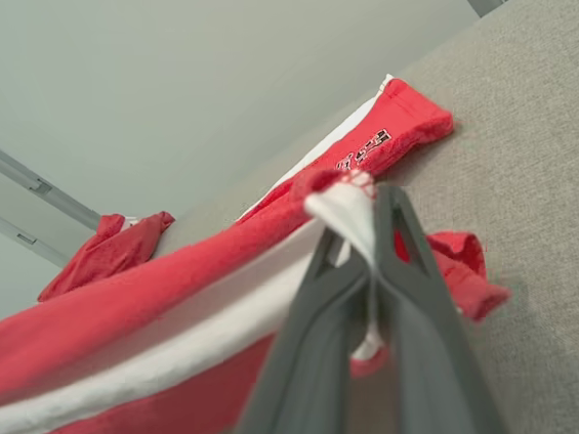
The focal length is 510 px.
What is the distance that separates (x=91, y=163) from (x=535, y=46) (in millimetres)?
1012

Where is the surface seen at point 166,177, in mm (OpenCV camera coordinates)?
(-258, -86, 1114)

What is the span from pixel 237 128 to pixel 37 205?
0.560 metres

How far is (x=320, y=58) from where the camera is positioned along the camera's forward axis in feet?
2.633

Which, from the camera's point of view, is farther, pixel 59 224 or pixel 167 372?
pixel 59 224

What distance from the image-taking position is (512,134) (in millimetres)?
274

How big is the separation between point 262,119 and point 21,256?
620 millimetres

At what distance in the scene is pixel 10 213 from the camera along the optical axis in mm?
1178

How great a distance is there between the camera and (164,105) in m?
0.961

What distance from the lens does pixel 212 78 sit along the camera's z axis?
2.910 ft

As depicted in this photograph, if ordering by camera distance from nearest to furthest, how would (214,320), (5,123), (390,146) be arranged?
(214,320) < (390,146) < (5,123)

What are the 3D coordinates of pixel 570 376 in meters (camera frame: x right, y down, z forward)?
(0.104, 0.060, 0.183)

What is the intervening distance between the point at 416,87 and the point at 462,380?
1.234 feet

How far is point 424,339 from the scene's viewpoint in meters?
0.071

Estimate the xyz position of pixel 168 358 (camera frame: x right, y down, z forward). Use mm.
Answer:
(-35, 41, 159)

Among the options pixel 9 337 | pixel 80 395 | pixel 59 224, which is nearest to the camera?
pixel 80 395

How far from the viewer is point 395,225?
0.319 ft

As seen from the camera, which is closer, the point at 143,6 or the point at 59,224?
the point at 143,6

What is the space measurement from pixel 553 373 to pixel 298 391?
0.162m

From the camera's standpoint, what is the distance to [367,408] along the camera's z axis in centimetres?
23.9

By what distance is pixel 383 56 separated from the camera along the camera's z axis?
2.527ft

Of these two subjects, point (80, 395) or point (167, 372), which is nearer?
point (167, 372)

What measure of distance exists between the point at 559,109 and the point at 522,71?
0.057m
